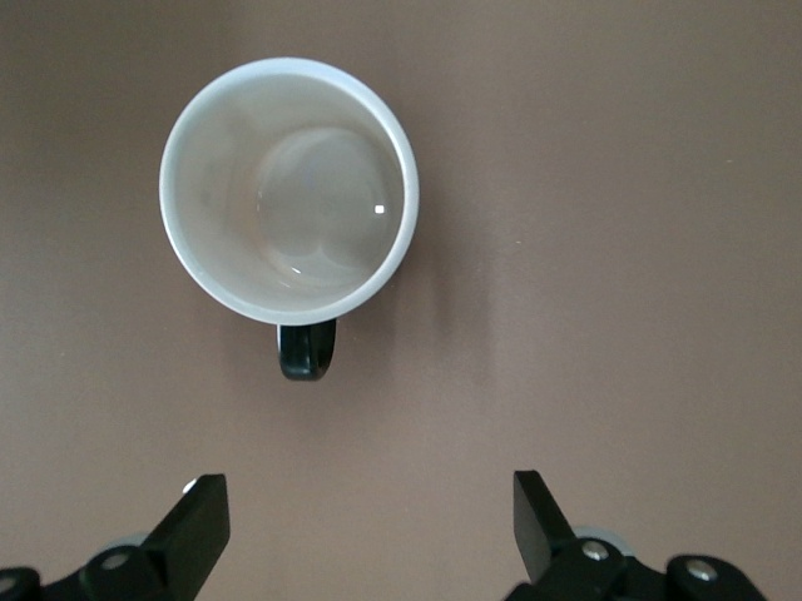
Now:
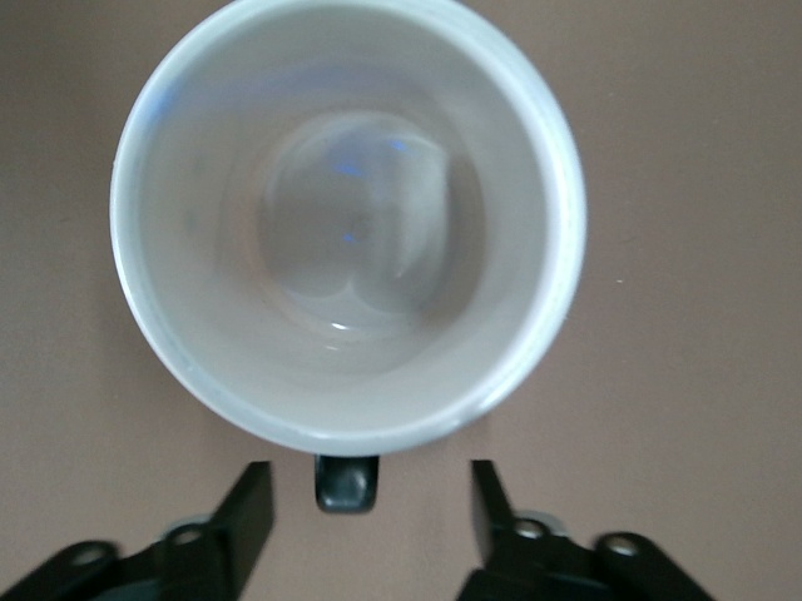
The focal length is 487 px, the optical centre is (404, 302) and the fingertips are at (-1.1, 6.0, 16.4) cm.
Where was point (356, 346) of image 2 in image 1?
[323, 288]
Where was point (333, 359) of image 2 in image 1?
[303, 292]
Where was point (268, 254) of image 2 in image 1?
[263, 228]
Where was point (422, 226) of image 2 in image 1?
[370, 204]
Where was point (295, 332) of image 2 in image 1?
[281, 278]
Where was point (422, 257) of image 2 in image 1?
[370, 228]
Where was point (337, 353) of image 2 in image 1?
[308, 290]
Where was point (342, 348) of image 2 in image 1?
[313, 289]
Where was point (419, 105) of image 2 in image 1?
[356, 122]
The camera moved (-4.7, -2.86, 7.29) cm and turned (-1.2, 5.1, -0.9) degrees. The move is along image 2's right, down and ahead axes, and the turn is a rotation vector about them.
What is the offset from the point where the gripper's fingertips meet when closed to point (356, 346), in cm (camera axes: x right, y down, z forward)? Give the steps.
Match in image 1: (323, 288)
Lens distortion: small
With the camera's turn undone = (323, 288) rotated by (1.2, -5.1, 0.9) degrees = (278, 276)
Disparity in x = 278 - 356 = -78 px
Pixels from centre = 278 - 404 = -126 px
Depth = (focal length * move right - pixels from centre * move ahead) / disparity = (487 * (-4.7) - (-126) * 7.29) / (-78) = (-2288.9 - (-918.54)) / (-78) = -1370.36 / (-78) = 17.6 cm
Right of the camera = (x - centre x) * depth / focal length = (356 - 404) * 17.6 / 487 = -1.7 cm
Down from the camera = (y - centre y) * depth / focal length = (346 - 302) * 17.6 / 487 = 1.6 cm
From the fingertips = (right, down, depth) - fingertips = (-1.7, 1.6, 17.6) - (-1.1, 6.0, 16.4) = (-0.6, -4.4, 1.2) cm
Would closing now pinch that exact spot? no
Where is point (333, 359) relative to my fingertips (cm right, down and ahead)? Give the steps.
Match in image 1: (303, 292)
Lens distortion: small
With the camera's turn undone = (303, 292) rotated by (1.2, -5.1, 0.9) degrees = (257, 279)
Disparity in y = 279 - 359 = -80 px
Pixels from centre = 279 - 302 = -23 px
Depth = (focal length * move down - pixels from centre * move ahead) / disparity = (487 * (-2.86) - (-23) * 7.29) / (-80) = (-1392.82 - (-167.67)) / (-80) = -1225.15 / (-80) = 15.3 cm
Right of the camera = (x - centre x) * depth / focal length = (333 - 404) * 15.3 / 487 = -2.2 cm
Down from the camera = (y - centre y) * depth / focal length = (359 - 302) * 15.3 / 487 = 1.8 cm
From the fingertips = (right, down, depth) - fingertips = (-2.2, 1.8, 15.3) - (-1.1, 6.0, 16.4) = (-1.1, -4.2, -1.1) cm
Would closing now pinch that exact spot? no
